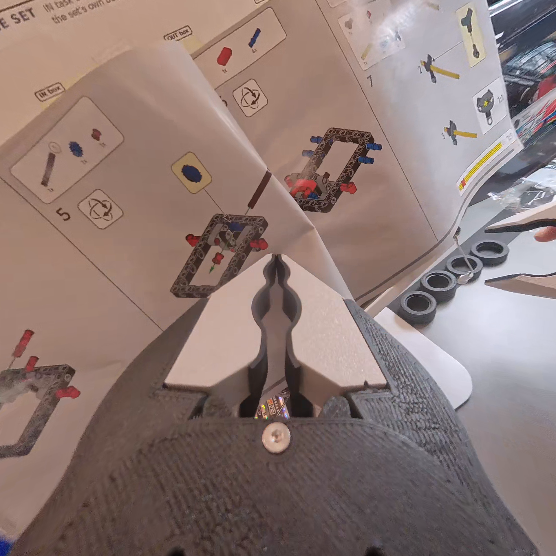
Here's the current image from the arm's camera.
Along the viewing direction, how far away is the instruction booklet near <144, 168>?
4.6 in.
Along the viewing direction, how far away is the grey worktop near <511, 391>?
9.4 in.
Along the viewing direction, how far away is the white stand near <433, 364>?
11.0 in.
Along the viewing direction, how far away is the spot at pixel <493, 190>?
16.5 in.
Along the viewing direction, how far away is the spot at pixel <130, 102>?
4.3 in.
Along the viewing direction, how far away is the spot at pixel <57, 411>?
5.3 in.
